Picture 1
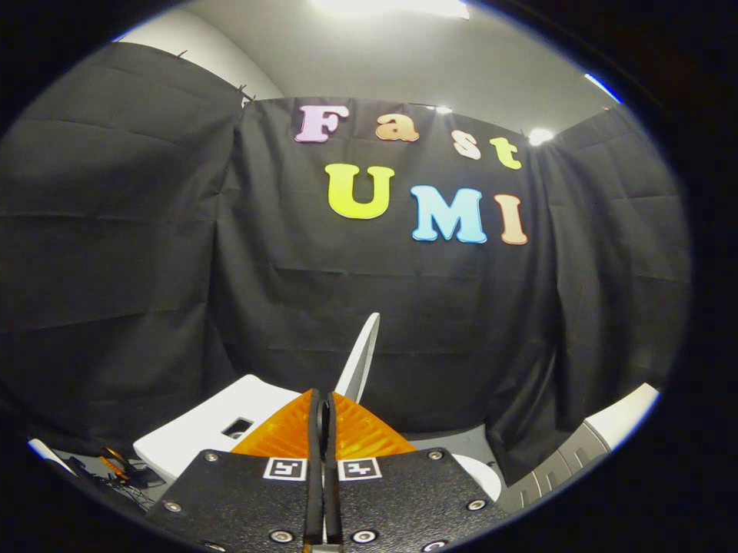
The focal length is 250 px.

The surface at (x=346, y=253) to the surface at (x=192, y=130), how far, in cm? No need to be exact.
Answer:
99
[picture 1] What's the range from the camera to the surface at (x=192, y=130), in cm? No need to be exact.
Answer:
72
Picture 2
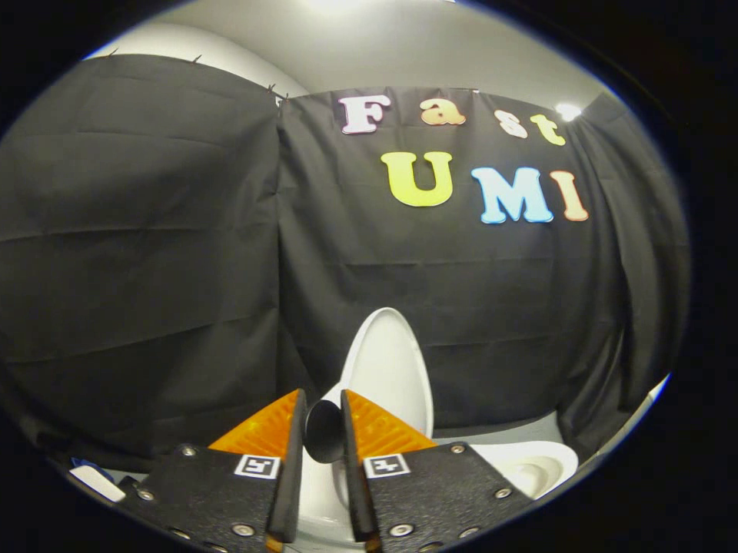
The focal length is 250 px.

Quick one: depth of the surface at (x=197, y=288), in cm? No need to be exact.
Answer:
66
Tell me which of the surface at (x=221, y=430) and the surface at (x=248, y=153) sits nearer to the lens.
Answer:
surface at (x=221, y=430)
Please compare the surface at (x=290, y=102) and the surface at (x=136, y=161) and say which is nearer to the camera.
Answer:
surface at (x=136, y=161)
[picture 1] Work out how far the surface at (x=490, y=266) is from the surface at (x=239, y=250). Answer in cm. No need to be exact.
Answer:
118
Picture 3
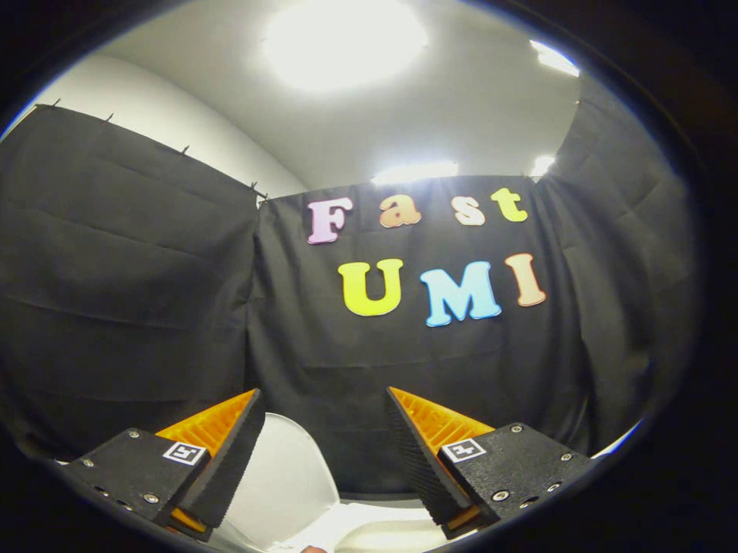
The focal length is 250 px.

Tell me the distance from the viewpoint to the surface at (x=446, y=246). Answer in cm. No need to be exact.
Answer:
130
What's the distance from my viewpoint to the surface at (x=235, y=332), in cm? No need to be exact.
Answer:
110
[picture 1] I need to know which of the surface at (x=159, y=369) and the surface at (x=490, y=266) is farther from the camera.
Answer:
surface at (x=490, y=266)
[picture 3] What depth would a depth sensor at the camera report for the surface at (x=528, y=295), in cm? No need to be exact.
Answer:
109
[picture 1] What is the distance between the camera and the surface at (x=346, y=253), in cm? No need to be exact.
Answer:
110
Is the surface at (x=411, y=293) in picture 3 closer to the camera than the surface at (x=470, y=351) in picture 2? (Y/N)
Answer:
N
